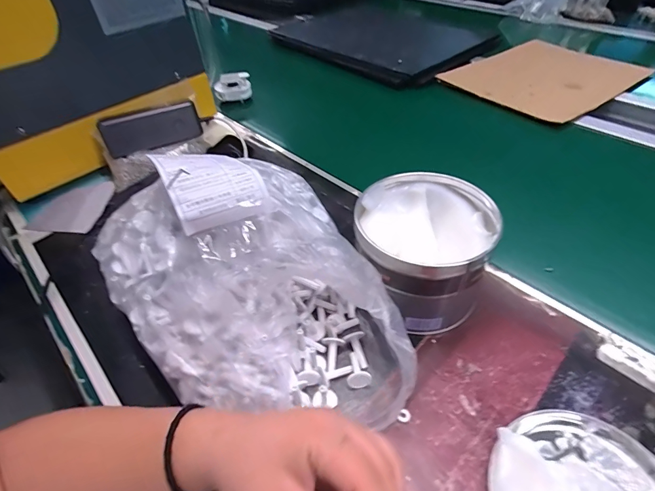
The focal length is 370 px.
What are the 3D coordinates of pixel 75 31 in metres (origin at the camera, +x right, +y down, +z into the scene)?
(-0.387, -0.328, 0.562)

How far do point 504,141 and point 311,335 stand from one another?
0.56 meters

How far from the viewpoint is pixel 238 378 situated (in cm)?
30.5

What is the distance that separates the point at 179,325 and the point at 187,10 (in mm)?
480

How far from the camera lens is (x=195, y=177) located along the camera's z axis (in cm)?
29.5

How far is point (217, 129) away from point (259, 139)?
0.288 ft

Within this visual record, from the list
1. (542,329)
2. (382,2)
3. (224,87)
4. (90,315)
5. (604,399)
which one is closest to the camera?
(604,399)

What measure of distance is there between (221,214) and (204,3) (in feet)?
1.55

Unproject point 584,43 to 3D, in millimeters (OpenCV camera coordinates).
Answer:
(755, -594, 1075)

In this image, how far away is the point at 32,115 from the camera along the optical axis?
0.88 m

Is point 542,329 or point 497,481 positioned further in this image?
point 542,329

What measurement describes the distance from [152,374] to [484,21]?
144.1 centimetres

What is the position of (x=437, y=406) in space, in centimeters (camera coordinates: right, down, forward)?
(9.3, 13.7, 31.0)

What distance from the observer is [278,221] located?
31.6 cm

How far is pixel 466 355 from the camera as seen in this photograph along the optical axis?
337 millimetres

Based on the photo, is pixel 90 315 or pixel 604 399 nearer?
pixel 604 399

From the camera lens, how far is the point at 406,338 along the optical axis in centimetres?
29.6

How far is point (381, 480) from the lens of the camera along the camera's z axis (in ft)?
0.58

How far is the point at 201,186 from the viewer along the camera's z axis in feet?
0.96

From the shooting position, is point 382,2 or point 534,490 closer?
point 534,490

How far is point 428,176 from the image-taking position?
0.37 m

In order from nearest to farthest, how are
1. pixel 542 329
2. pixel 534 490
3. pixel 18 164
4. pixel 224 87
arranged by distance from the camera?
pixel 534 490 → pixel 542 329 → pixel 18 164 → pixel 224 87

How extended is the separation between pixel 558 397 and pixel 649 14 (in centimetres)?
126.8
